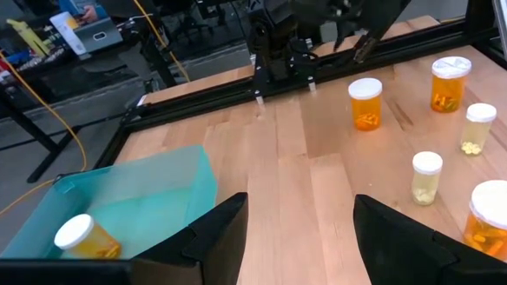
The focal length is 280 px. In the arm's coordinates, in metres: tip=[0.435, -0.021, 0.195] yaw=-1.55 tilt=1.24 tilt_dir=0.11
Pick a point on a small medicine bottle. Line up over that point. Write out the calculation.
Small medicine bottle: at (452, 66)
Where the gripper would land: below the image
Gap right in the image ≈ 0.201 m
Gap up in the image ≈ 0.293 m
Image right, in the arm's axes = (cos(yaw), sin(yaw)) = (cos(-1.55), sin(-1.55)) = (0.021, -1.000)
Image up, in the arm's axes = (-sin(yaw), cos(yaw)) = (1.000, 0.021)
Move = gap right · image right + gap up · image up = 0.201 · (0.021, -1.000) + 0.293 · (1.000, 0.021) = (0.297, -0.195) m
New position = tip + move = (0.435, -0.021) + (0.297, -0.195) = (0.732, -0.216) m
Length of the move = √(0.297² + (-0.195)²) = 0.355 m
Lined up already (within 0.02 m)? 0.355 ≥ 0.02, so no
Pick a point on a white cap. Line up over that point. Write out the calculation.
White cap: at (506, 205)
Where the gripper would land: below the image
Gap right in the image ≈ 0.146 m
Gap up in the image ≈ 0.076 m
Image right, in the arm's axes = (cos(yaw), sin(yaw)) = (cos(-1.55), sin(-1.55)) = (0.021, -1.000)
Image up, in the arm's axes = (-sin(yaw), cos(yaw)) = (1.000, 0.021)
Move = gap right · image right + gap up · image up = 0.146 · (0.021, -1.000) + 0.076 · (1.000, 0.021) = (0.079, -0.144) m
New position = tip + move = (0.435, -0.021) + (0.079, -0.144) = (0.514, -0.165) m
Length of the move = √(0.079² + (-0.144)²) = 0.164 m
Lined up already (within 0.02 m)? 0.164 ≥ 0.02, so no
